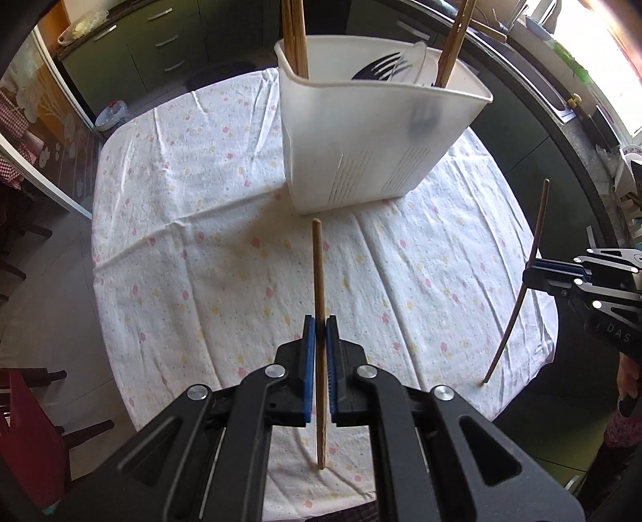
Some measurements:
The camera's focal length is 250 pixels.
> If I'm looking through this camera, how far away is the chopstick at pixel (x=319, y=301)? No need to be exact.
~13 cm
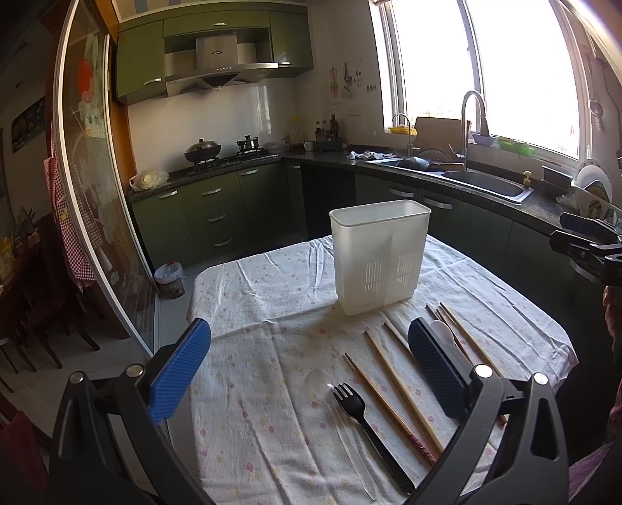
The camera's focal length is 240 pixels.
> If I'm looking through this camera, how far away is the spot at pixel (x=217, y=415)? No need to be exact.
~23 cm
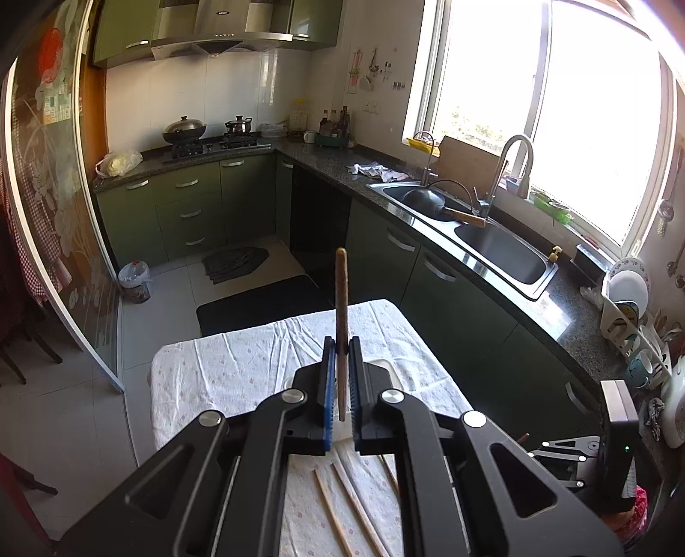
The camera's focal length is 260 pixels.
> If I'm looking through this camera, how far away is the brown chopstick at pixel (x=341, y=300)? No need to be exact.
~13 cm
